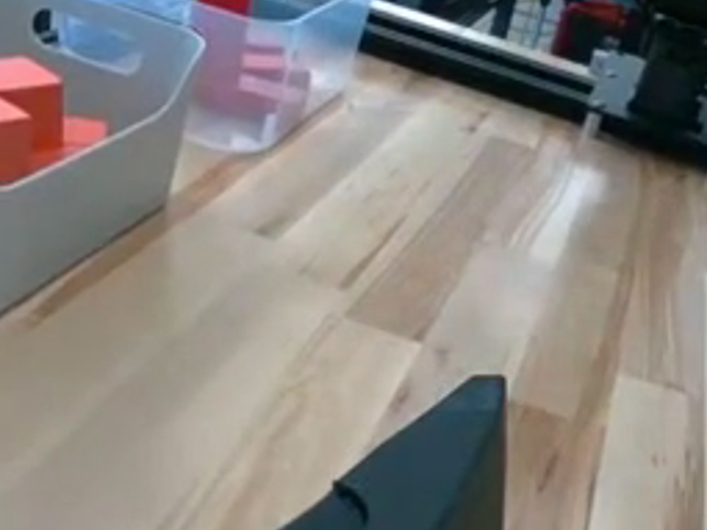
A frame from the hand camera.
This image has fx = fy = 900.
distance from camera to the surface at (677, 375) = 411 mm
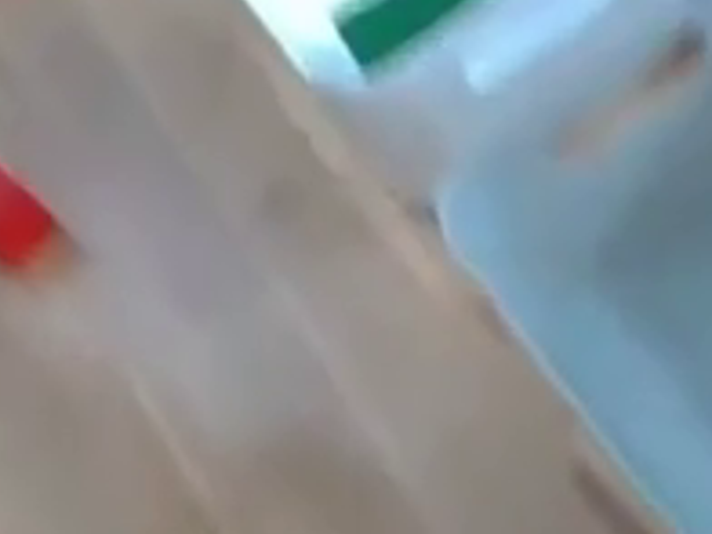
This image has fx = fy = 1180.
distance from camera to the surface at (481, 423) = 382 mm
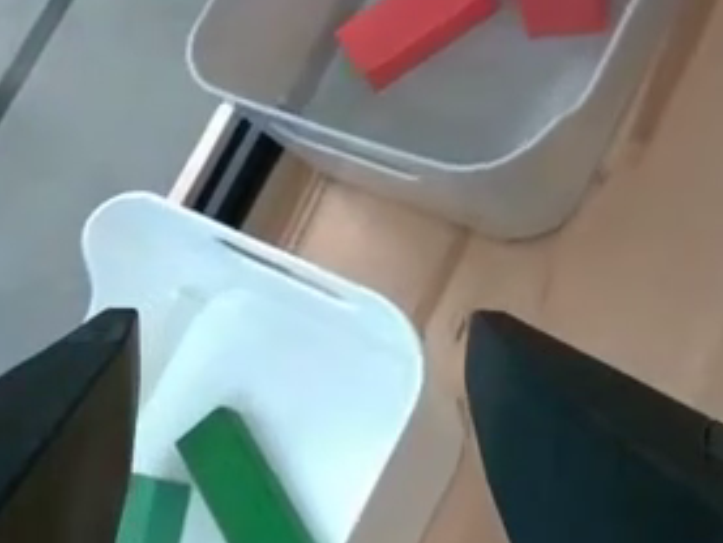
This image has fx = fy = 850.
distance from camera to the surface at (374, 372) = 317 mm
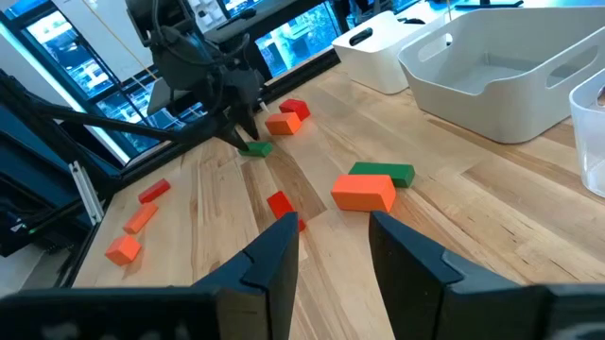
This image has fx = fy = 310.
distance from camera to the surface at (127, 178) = 738 mm
